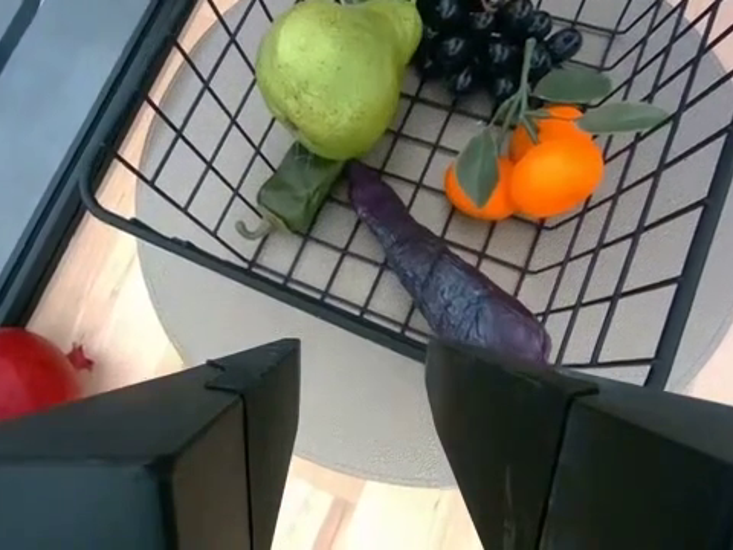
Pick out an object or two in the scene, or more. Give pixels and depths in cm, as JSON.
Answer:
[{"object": "green pear", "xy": [330, 75], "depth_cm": 24.0}]

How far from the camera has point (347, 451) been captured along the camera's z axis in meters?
0.27

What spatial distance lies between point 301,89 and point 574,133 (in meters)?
0.14

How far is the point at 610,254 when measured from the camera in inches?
12.16

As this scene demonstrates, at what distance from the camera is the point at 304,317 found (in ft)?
1.00

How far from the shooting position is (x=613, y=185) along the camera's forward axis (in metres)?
0.33

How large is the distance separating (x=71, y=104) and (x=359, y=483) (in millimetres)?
1543

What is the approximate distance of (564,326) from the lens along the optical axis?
0.29 meters

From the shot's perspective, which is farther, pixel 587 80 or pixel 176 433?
pixel 587 80

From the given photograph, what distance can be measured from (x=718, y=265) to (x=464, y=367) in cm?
28.1

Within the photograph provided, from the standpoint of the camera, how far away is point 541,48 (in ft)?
0.98

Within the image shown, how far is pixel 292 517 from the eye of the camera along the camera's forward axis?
0.26 meters

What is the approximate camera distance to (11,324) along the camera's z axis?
0.31 meters

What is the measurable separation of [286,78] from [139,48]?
0.665 feet

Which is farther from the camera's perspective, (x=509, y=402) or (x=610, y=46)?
(x=610, y=46)

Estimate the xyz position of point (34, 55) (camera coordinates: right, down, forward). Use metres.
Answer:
(-1.047, -0.692, 1.456)

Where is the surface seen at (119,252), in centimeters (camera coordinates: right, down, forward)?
(-17.2, -1.5, 32.9)

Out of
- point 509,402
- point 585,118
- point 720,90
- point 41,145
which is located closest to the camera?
point 509,402
